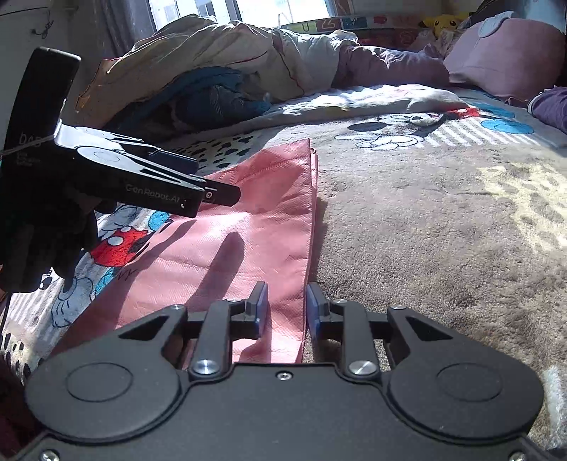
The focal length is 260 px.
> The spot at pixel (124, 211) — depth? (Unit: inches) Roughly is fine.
about 13 in
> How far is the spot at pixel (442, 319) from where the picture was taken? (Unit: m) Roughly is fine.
about 0.11 m
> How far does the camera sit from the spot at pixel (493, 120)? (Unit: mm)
about 336 mm
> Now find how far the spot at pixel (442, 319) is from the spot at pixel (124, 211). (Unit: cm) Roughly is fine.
about 39 cm
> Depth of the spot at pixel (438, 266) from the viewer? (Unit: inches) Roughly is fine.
about 5 in
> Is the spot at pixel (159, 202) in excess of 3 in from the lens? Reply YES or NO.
YES
